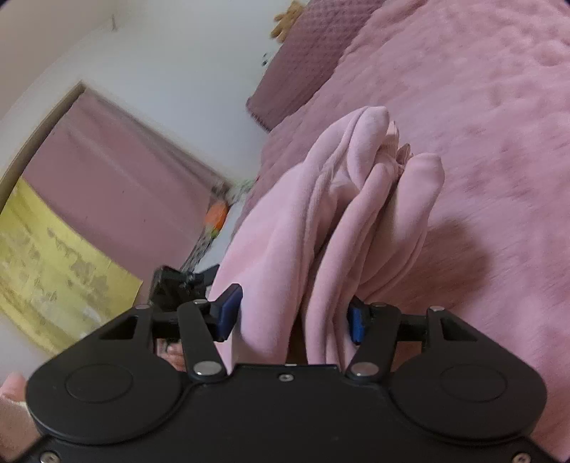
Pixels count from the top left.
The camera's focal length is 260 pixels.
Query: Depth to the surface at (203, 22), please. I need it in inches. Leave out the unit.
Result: 53.4
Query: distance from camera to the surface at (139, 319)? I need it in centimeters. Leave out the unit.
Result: 7.8
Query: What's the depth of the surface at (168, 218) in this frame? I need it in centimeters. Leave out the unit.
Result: 151.9
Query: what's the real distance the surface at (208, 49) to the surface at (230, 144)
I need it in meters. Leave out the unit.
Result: 0.774
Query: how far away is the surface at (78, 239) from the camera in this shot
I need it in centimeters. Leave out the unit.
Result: 128.4
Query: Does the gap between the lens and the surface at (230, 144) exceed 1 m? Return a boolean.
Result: True
